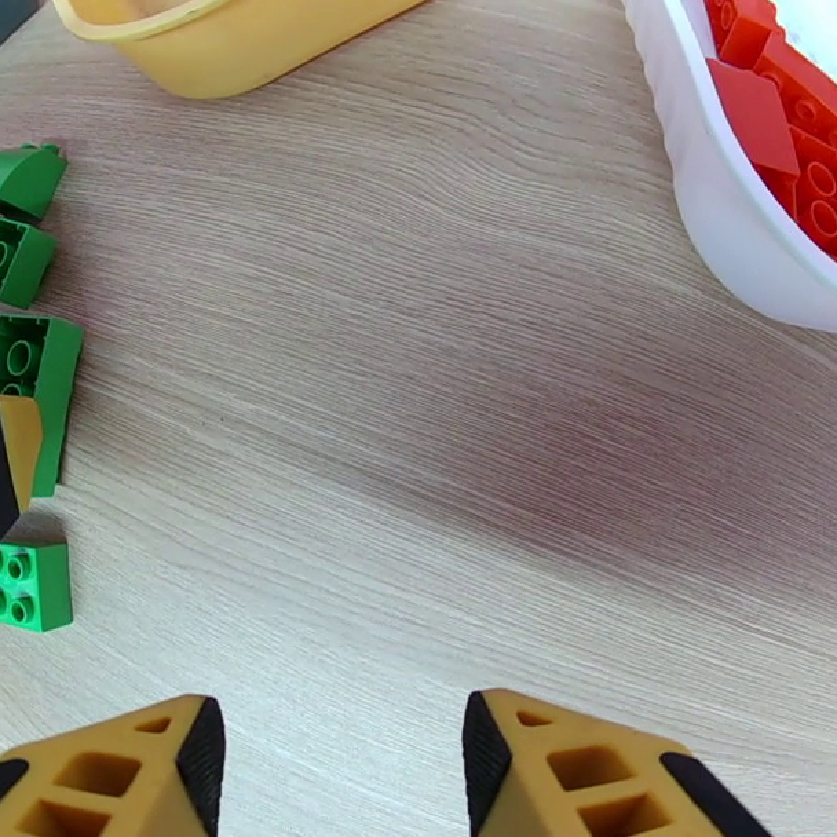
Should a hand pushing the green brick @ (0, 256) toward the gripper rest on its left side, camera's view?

yes

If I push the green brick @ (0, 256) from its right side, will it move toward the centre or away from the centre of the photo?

away from the centre

